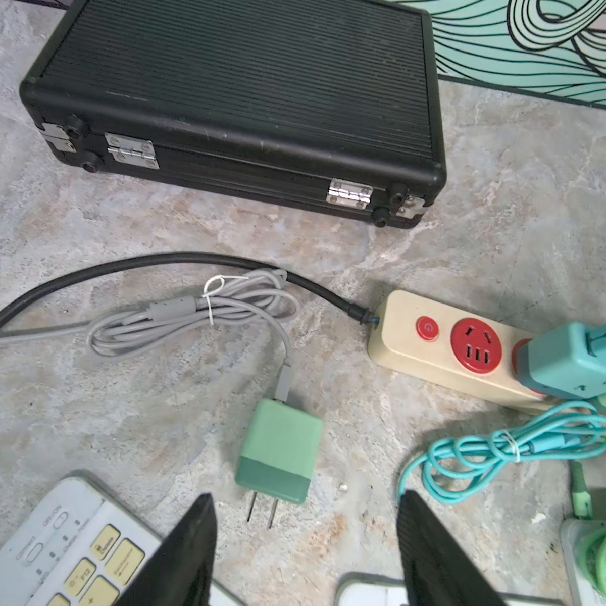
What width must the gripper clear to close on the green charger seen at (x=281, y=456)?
4.2 centimeters
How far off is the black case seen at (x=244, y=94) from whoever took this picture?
25.0 centimeters
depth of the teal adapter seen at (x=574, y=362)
18.8 centimeters
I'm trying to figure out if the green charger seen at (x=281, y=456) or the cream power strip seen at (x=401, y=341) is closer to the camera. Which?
The green charger
